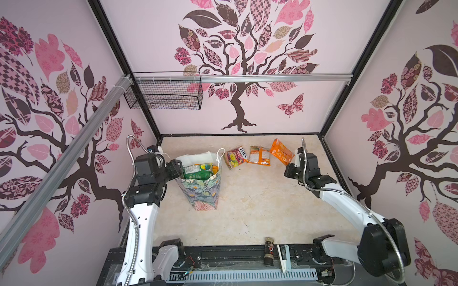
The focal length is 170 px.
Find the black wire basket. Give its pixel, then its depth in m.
(157, 89), 0.961 m
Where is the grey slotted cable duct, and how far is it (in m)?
(235, 275), 0.713 m
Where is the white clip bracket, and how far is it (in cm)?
(286, 266), 70.7 cm
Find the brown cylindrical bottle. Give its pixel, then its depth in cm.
(268, 256), 73.3 cm
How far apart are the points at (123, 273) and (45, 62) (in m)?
0.634
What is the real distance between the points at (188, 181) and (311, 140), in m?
0.909
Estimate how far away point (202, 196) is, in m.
0.798
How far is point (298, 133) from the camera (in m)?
1.251
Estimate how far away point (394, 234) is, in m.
0.418
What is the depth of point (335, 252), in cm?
59.5
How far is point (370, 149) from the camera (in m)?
0.850
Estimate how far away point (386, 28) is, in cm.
75.7
